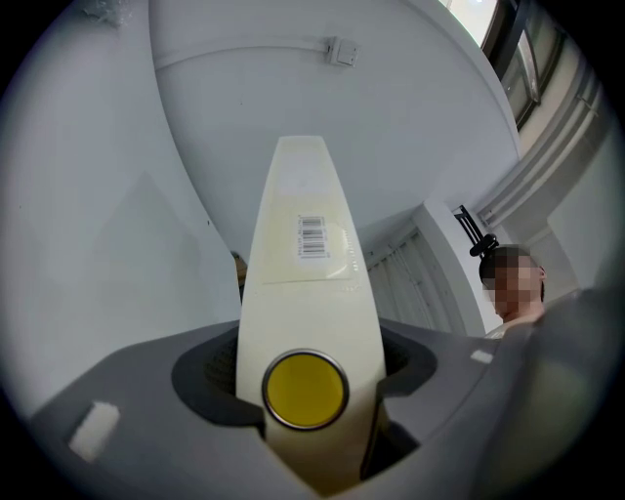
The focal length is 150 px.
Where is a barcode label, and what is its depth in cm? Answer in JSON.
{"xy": [311, 228], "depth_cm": 10.9}
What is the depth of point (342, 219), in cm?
11.2
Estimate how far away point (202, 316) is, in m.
0.301
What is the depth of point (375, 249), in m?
1.982
